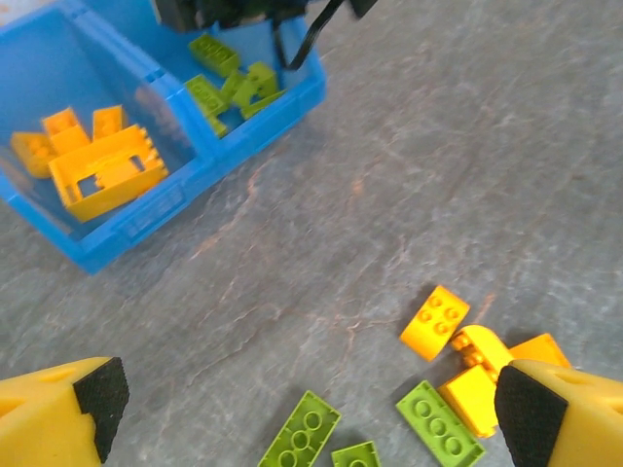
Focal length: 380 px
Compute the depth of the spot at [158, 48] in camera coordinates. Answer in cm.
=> approx. 48.8 cm
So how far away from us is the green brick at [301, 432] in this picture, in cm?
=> approx. 28.3 cm
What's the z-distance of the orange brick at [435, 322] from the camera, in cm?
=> approx. 32.0 cm
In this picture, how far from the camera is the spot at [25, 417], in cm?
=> approx. 6.3 cm
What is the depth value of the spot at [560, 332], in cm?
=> approx. 33.2 cm
